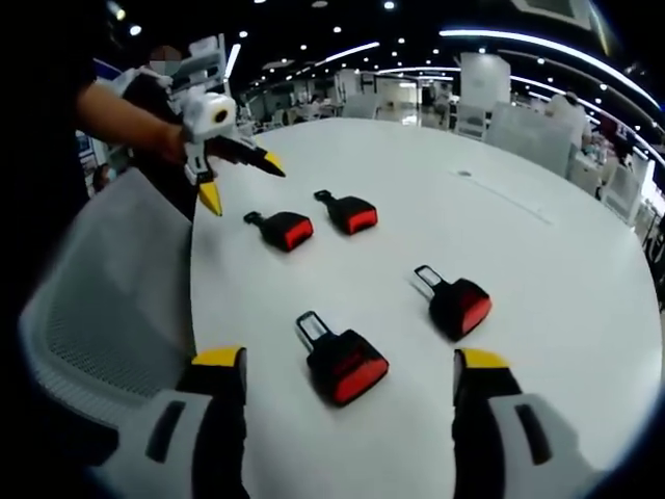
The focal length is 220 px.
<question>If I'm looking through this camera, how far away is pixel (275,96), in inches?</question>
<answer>Looks like 190.2 in.</answer>
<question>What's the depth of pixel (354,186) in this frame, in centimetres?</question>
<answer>42.2 cm or so.</answer>
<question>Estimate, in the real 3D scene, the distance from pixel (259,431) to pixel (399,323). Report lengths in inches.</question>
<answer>My estimate is 6.2 in.</answer>
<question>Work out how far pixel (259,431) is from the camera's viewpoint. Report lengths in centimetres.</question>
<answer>12.2 cm from the camera.</answer>
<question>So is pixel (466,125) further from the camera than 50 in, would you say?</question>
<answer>Yep.</answer>
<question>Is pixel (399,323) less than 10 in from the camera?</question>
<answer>Yep.</answer>
